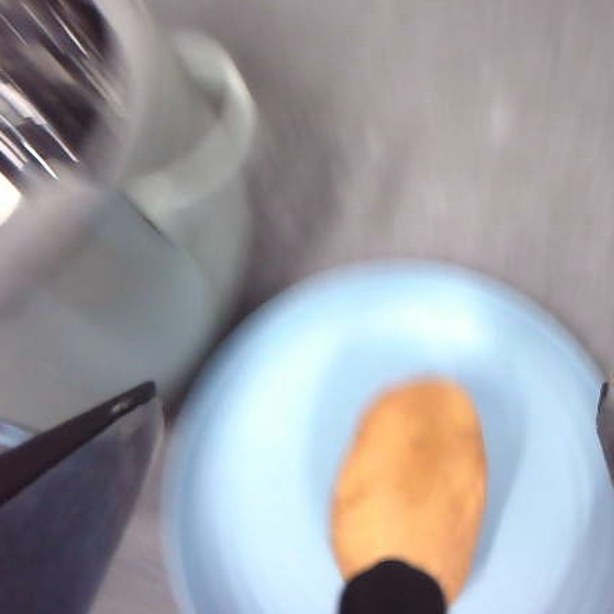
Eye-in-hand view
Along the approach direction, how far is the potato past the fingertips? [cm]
7.4 cm

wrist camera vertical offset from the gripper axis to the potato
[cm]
8.5 cm down

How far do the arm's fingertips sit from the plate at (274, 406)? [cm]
18.6 cm

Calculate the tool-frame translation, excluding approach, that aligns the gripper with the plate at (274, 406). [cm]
5.2 cm left; 9.7 cm down

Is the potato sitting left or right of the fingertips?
Right

